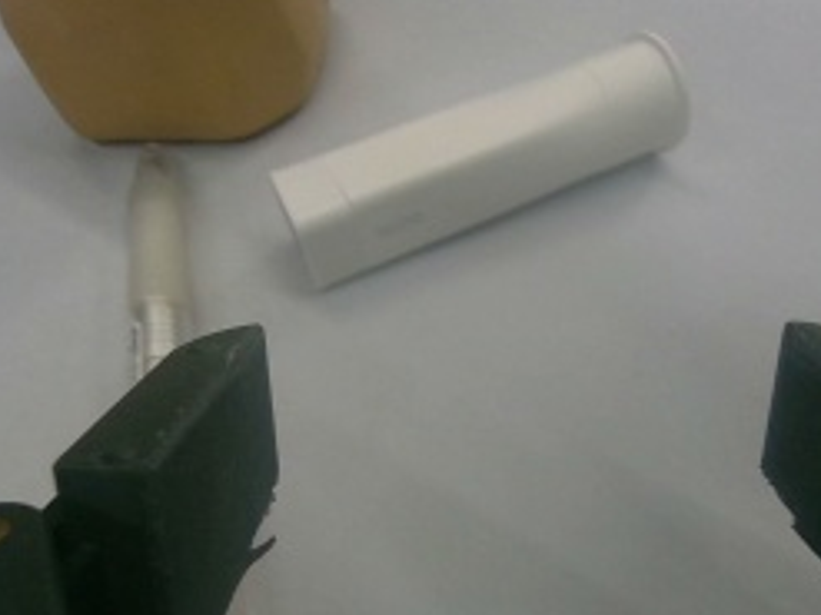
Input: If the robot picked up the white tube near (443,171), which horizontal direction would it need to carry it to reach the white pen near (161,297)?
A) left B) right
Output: A) left
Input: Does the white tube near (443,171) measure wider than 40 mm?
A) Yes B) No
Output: B) No
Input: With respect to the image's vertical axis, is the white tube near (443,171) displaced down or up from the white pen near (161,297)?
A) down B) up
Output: B) up
